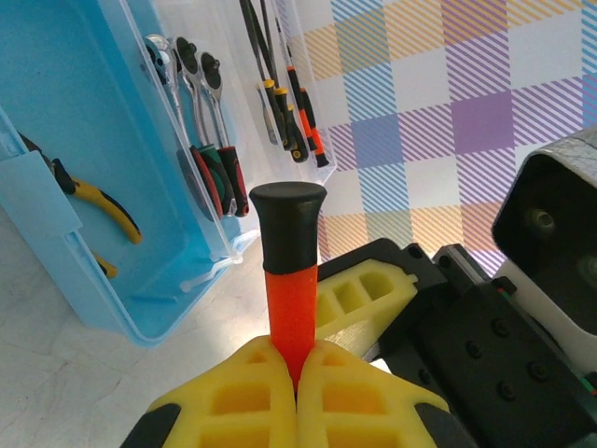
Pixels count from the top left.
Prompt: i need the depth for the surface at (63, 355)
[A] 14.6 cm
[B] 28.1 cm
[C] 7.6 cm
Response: B

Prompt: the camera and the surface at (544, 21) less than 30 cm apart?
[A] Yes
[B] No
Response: B

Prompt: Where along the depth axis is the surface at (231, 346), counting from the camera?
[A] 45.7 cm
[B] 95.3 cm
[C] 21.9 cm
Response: A

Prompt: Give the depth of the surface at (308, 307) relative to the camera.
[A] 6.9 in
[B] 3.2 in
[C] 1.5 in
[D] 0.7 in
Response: B

